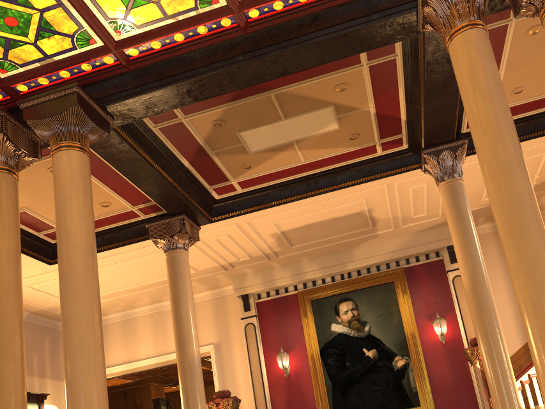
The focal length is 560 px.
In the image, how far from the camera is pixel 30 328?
13.1m

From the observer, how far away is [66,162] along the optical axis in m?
5.70

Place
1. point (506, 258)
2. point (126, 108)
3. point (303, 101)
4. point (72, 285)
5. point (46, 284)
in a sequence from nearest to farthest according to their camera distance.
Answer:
point (506, 258)
point (72, 285)
point (126, 108)
point (303, 101)
point (46, 284)

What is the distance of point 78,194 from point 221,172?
3.06m

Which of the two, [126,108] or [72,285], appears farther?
[126,108]

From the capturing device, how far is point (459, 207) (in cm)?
772

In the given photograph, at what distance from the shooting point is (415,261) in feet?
41.3

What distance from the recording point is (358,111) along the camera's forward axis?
751cm

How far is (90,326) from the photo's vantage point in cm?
504

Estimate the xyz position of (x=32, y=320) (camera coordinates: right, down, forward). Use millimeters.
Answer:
(-5629, 2749, 13276)

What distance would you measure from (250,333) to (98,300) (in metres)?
7.96

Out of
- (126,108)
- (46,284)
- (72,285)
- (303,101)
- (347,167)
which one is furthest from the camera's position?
(46,284)

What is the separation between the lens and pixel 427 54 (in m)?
6.21

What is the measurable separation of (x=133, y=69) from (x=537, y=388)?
22.7 feet

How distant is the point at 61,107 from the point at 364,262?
8162 mm

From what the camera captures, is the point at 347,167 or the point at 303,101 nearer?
the point at 303,101

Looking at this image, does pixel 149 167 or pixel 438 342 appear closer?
pixel 149 167

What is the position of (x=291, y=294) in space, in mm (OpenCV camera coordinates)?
(462, 2112, 13033)

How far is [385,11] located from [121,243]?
5.81m

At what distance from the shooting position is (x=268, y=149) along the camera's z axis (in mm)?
8035

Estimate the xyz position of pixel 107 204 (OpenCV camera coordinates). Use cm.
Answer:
(-251, 3, 879)

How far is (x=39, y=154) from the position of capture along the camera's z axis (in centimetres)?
637

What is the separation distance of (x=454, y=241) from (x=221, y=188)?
3624 mm
